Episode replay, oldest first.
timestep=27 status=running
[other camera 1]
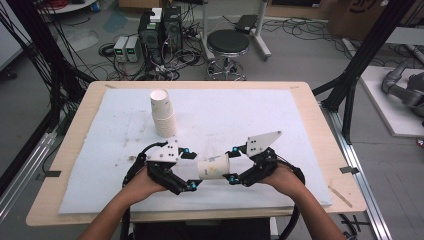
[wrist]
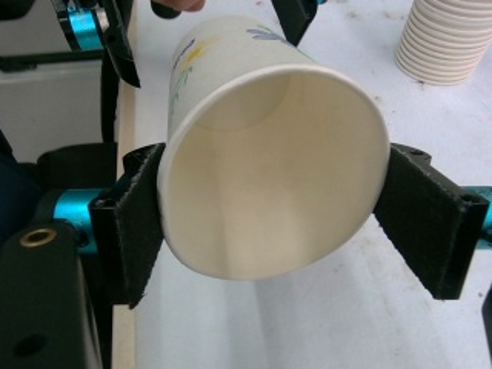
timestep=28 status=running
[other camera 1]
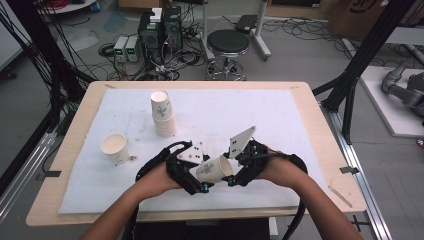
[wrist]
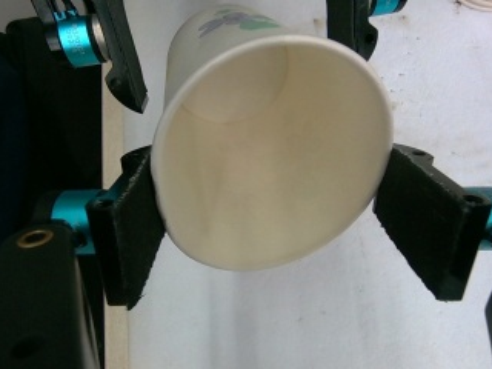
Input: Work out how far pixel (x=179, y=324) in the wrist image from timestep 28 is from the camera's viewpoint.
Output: 18.8 centimetres
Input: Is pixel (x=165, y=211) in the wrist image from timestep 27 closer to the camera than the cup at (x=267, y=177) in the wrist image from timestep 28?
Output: yes
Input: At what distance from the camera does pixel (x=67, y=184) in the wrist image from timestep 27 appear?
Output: 35.7 centimetres
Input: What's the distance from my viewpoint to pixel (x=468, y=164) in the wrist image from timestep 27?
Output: 25.0 centimetres
